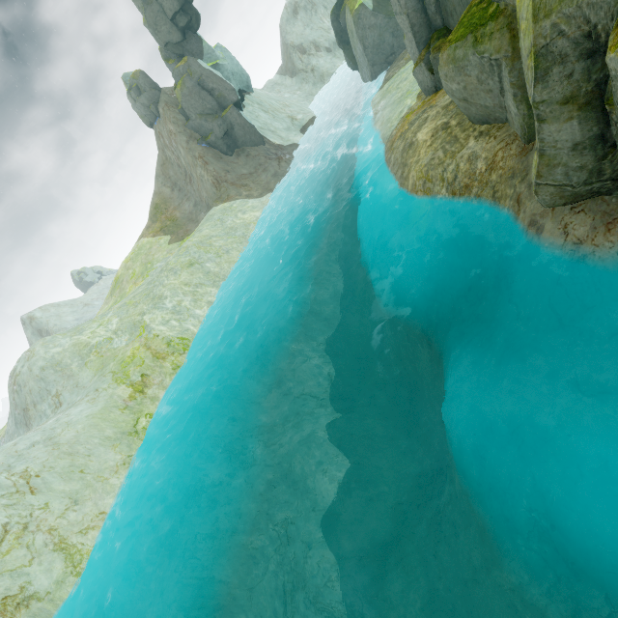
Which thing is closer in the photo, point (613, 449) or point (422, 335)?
point (613, 449)

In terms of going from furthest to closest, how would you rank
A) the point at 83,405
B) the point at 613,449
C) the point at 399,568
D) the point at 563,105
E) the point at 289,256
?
the point at 289,256, the point at 83,405, the point at 399,568, the point at 613,449, the point at 563,105

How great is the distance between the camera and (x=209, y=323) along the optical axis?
78.5 feet

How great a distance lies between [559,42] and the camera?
14.9ft

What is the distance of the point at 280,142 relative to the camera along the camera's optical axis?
128 ft

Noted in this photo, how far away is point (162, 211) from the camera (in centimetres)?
4119

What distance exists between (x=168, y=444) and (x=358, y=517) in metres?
11.4

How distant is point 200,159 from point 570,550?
41.0m

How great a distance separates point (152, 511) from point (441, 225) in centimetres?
1908

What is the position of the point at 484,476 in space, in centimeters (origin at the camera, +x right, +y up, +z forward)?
(467, -446, 823)

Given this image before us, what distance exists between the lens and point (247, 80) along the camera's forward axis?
40312 millimetres

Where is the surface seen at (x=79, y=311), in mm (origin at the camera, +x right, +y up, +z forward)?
(-46897, -494, 63188)

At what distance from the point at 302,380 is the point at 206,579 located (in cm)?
1053

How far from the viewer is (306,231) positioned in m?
28.2

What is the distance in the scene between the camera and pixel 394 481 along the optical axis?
49.2 feet

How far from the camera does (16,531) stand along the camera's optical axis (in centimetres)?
1538

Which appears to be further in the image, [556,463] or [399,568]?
[399,568]

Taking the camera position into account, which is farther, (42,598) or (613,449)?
(42,598)

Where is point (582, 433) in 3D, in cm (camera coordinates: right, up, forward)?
(517, -234, 584)

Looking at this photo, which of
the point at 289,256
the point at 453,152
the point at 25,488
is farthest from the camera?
the point at 289,256

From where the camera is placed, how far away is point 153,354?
21938mm

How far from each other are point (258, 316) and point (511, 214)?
683 inches

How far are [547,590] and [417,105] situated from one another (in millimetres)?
19442
